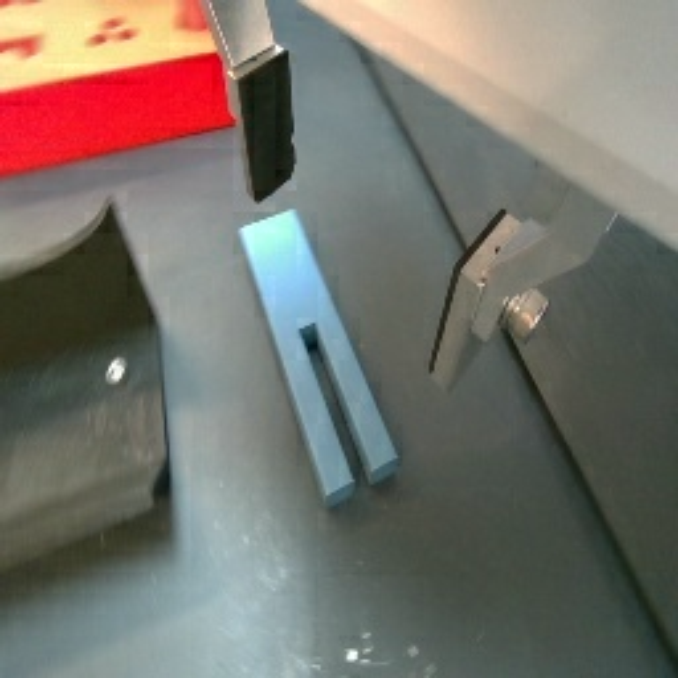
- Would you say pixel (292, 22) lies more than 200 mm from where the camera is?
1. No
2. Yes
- 2.
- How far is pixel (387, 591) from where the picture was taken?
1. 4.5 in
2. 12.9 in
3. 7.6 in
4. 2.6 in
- 3.
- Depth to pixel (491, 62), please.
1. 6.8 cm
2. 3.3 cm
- 1.
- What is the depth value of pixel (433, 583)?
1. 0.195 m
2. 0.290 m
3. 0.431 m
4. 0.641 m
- 1.
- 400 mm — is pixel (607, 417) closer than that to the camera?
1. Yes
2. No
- 1.
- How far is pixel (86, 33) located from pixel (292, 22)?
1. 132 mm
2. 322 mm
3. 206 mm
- 3.
